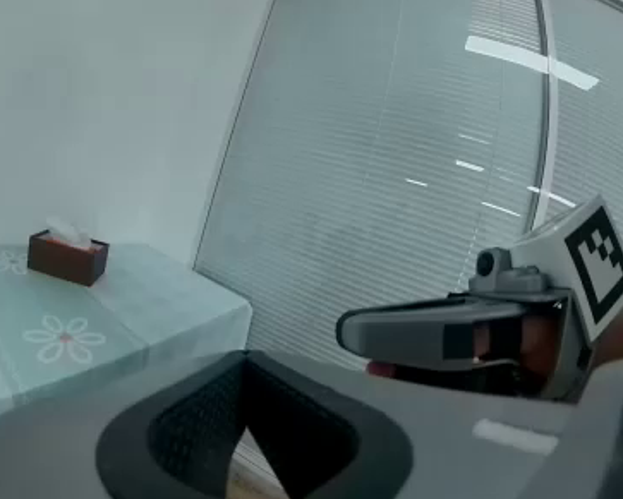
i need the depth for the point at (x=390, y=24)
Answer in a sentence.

The camera is 0.763 metres from the point at (x=390, y=24).

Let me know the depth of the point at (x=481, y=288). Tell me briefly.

Somewhere near 0.187 metres.

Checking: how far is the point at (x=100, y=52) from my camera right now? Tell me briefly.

0.526 metres.

